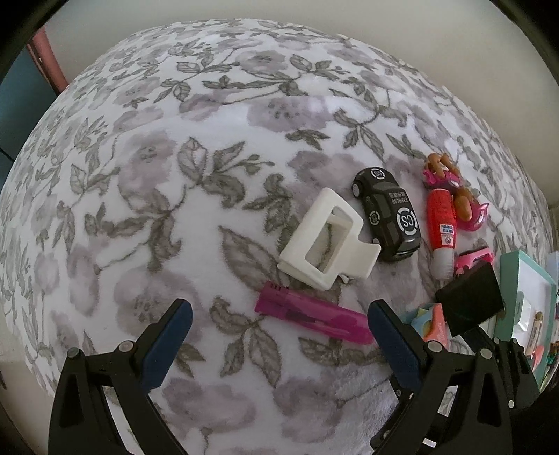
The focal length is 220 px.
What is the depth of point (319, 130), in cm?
16.5
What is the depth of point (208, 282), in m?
0.13
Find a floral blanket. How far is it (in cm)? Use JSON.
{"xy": [169, 176], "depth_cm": 14.6}
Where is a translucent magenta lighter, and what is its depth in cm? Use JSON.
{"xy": [280, 302], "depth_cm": 12.0}
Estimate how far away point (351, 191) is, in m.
0.15
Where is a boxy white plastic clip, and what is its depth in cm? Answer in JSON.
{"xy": [354, 258], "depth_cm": 11.6}
